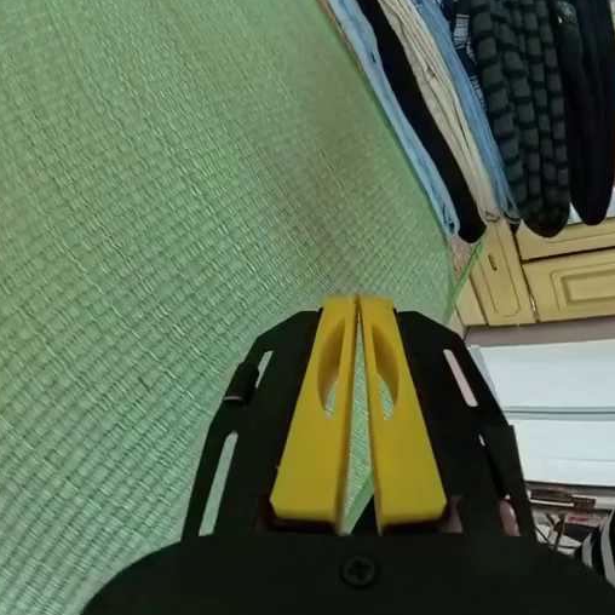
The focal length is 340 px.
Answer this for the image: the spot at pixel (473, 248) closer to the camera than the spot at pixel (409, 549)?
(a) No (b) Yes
(a) No
